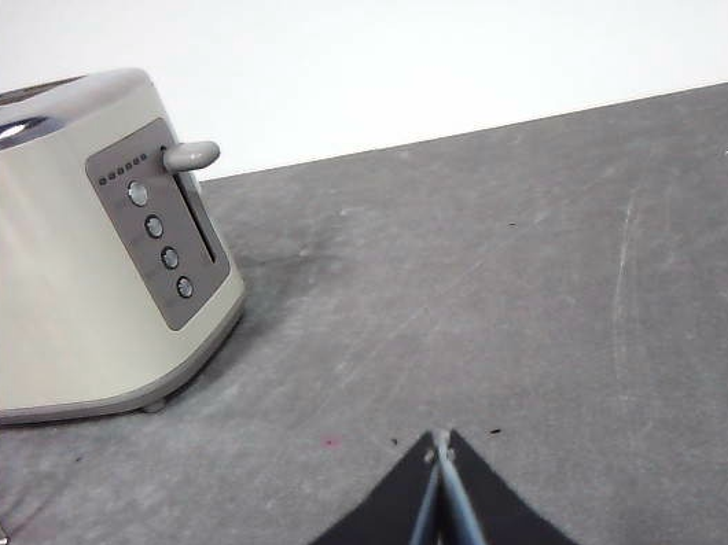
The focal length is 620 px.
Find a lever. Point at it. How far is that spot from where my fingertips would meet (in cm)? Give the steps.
Where the fingertips would meet: pixel (445, 476), depth: about 12.3 cm
Lever: pixel (191, 154), depth: about 36.3 cm
Forward = object depth - fingertip depth = 36.3 - 12.3 = 24.0 cm
Right of the fingertips: about -14.6 cm
Down from the fingertips: about -13.1 cm
Distance = sqrt(forward^2 + right^2 + down^2) = sqrt(24.0^2 + (-14.6)^2 + (-13.1)^2) = 31.0 cm
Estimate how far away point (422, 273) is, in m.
0.462
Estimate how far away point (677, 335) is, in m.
0.335
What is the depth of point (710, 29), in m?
0.650
